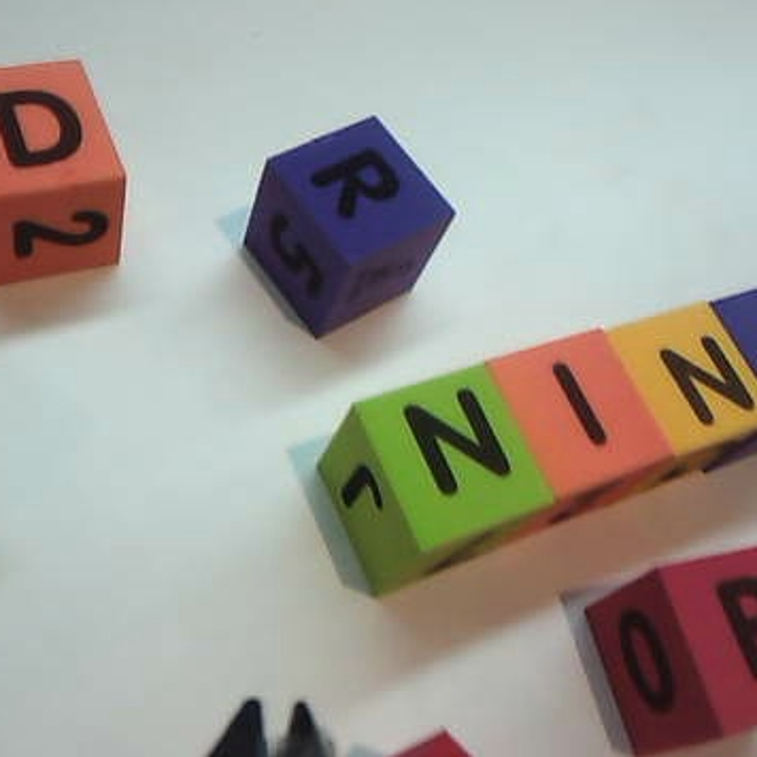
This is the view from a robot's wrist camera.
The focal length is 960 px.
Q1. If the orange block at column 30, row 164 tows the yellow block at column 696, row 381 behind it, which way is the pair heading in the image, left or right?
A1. left

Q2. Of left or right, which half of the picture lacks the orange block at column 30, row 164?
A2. right

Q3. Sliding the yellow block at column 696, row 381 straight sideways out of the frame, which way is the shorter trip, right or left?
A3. right

